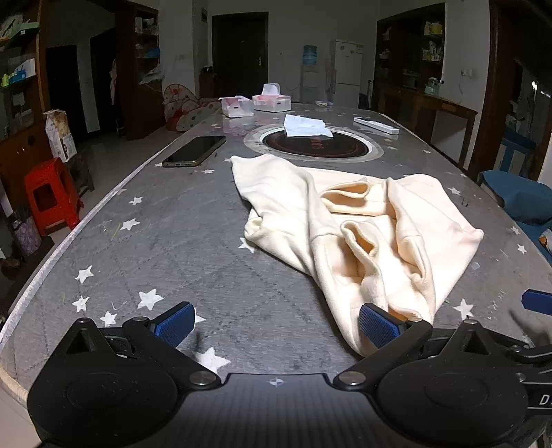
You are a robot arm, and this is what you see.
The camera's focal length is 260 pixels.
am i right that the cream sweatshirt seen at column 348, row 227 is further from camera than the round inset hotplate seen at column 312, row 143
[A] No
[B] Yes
[A]
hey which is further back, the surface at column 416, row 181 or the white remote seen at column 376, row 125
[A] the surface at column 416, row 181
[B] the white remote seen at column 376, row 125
[B]
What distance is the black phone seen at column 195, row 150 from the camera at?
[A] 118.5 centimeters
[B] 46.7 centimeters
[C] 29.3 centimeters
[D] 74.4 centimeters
[B]
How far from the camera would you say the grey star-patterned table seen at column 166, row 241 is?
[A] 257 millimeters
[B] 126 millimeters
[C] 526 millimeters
[A]
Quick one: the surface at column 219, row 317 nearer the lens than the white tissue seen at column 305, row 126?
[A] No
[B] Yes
[B]
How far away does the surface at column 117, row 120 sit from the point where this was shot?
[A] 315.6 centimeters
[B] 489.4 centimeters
[A]
